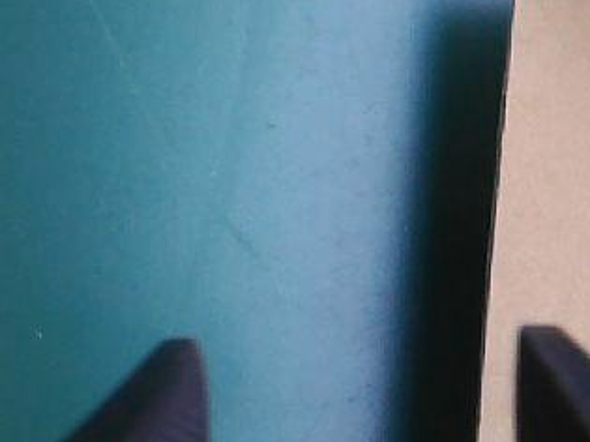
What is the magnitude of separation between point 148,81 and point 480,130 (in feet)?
0.396

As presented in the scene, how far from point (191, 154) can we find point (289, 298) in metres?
0.059

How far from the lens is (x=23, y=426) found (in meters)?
0.298

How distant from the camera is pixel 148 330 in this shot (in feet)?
1.011

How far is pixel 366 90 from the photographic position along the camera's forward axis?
0.331 meters

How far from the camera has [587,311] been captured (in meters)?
0.322

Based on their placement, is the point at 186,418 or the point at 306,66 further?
the point at 306,66

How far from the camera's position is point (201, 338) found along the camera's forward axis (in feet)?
1.019

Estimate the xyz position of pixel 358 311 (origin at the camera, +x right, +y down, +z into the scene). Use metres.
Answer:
(0.022, 0.031, 0.321)

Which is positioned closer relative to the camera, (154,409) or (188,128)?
(154,409)

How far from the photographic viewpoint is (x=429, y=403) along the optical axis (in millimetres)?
322

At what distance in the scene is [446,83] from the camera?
0.337 metres

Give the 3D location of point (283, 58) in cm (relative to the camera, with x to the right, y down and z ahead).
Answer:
(-0.4, -5.8, 32.7)

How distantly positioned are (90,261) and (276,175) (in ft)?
0.222

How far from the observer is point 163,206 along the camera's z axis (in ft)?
1.030

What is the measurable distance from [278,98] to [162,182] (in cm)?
5.0

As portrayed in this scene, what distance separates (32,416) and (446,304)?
0.140 m

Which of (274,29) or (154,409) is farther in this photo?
(274,29)

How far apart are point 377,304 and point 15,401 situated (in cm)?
12.0

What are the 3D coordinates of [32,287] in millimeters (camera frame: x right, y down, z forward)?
(-83, 21, 303)

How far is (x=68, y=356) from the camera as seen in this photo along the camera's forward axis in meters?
0.303
